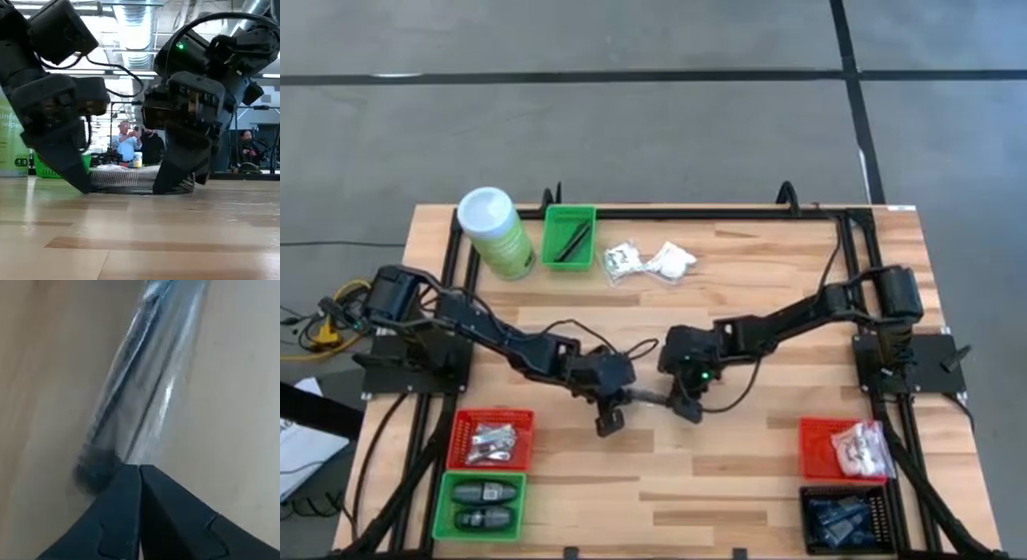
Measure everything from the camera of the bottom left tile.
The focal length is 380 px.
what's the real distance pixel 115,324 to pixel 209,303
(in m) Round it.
0.03 m
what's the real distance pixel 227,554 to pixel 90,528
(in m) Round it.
0.02 m
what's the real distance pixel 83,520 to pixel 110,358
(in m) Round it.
0.05 m
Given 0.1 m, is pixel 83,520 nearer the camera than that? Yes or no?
yes
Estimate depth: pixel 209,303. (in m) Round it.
0.12 m
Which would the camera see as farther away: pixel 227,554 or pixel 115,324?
pixel 115,324
